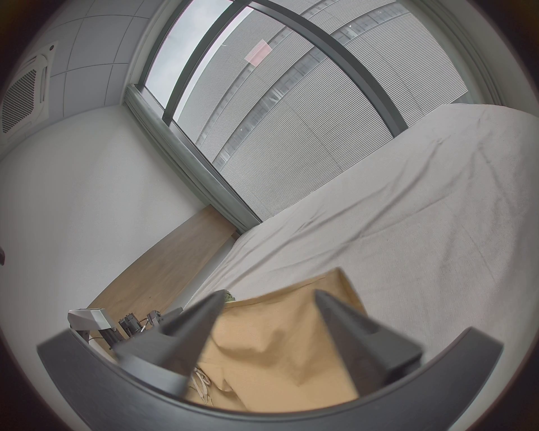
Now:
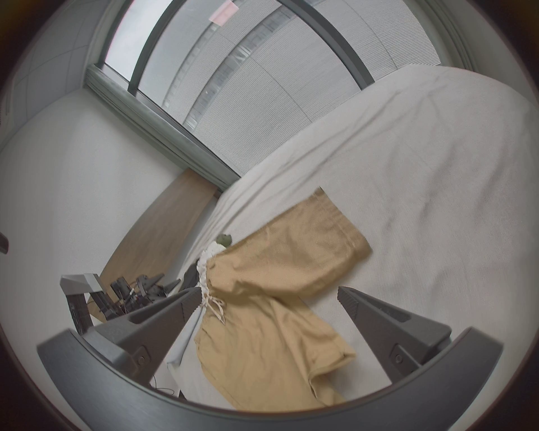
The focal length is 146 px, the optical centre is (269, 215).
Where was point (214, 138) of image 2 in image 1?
[239, 179]
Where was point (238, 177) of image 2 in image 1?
[259, 221]
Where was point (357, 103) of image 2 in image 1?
[394, 153]
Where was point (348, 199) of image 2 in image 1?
[383, 313]
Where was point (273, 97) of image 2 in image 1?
[301, 143]
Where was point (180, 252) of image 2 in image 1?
[186, 290]
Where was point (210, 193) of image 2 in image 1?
[228, 234]
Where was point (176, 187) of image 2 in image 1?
[195, 222]
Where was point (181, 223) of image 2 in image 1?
[192, 261]
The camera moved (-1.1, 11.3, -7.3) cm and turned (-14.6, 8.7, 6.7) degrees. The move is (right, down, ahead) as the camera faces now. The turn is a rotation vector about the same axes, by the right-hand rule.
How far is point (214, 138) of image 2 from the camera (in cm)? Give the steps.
Match in image 1: (239, 179)
Lens distortion: too large to triangulate
Depth by eye: about 124.4 cm
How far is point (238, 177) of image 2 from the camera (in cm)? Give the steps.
Match in image 1: (259, 221)
Lens distortion: small
With the camera's turn undone = (259, 221) rotated by (14.6, -8.7, -6.7) degrees = (234, 186)
Disparity in y = 186 - 177 = 9 px, too small to triangulate
Depth by eye: about 141.3 cm
